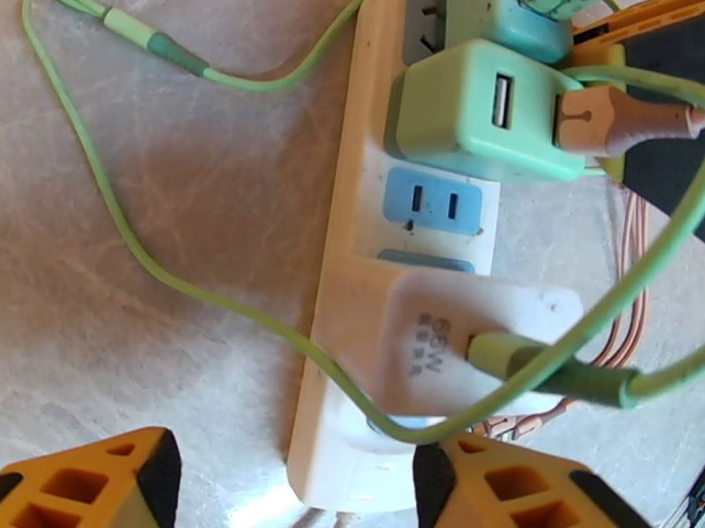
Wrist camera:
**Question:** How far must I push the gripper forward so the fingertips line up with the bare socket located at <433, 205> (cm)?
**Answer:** About 6.5 cm.

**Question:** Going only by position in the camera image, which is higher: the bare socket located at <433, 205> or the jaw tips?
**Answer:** In the camera image, the bare socket located at <433, 205> appears higher than the jaw tips.

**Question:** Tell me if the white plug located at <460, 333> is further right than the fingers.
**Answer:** Yes.

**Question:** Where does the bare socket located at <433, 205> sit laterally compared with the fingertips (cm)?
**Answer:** About 4.2 cm to the right, I think.

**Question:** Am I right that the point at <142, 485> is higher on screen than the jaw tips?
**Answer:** No.

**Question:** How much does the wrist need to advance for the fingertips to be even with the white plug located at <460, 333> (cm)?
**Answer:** Roughly 1.3 cm ahead of the tips.

